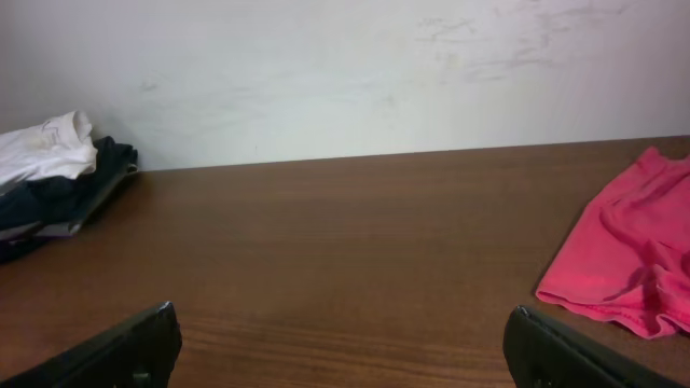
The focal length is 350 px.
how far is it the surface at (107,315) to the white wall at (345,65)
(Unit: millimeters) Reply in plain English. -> The white wall at (345,65) lies at a distance from the surface at (107,315) of about 472 mm.
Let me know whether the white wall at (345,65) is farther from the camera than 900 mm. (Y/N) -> N
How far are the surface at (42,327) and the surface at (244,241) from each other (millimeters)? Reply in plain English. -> The distance of the surface at (42,327) from the surface at (244,241) is about 229 mm.
